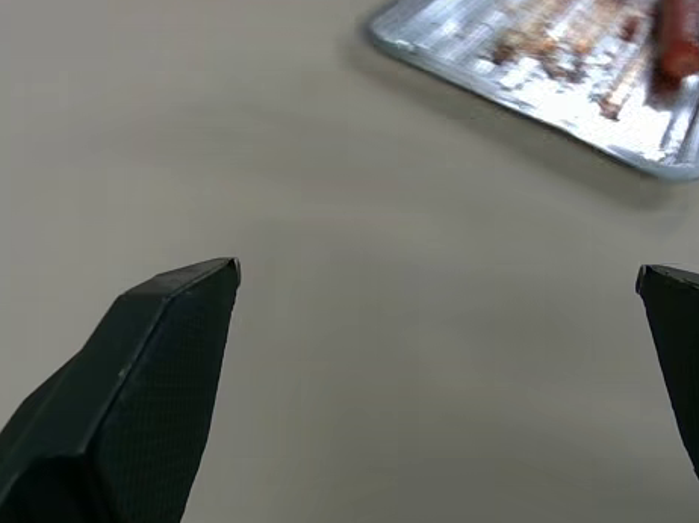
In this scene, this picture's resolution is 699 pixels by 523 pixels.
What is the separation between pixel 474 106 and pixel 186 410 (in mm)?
178

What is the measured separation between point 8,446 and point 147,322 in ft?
0.06

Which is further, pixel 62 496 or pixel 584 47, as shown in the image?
pixel 584 47

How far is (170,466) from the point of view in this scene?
0.240 ft

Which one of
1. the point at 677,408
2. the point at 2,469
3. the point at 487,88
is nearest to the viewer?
the point at 2,469

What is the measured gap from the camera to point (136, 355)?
67 millimetres

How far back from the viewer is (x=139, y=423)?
0.07m

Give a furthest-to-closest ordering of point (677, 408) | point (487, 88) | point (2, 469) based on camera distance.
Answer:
1. point (487, 88)
2. point (677, 408)
3. point (2, 469)

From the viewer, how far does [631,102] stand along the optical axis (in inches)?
9.35

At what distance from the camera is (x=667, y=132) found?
224 millimetres

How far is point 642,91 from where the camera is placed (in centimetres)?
24.2

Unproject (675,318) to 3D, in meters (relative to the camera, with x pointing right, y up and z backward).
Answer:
(0.049, -0.009, -0.087)

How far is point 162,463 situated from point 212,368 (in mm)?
18

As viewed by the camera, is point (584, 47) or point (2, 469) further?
point (584, 47)

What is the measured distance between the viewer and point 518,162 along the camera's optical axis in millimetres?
206

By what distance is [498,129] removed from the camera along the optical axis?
21.6 cm

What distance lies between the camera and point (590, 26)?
0.27 meters

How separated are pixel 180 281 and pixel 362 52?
182 mm

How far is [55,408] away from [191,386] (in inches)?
0.76

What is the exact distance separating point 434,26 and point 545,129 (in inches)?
2.97

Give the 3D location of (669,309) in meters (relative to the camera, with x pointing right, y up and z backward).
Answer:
(0.050, -0.007, -0.089)

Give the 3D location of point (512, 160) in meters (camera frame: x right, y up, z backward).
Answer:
(0.058, 0.036, -0.206)
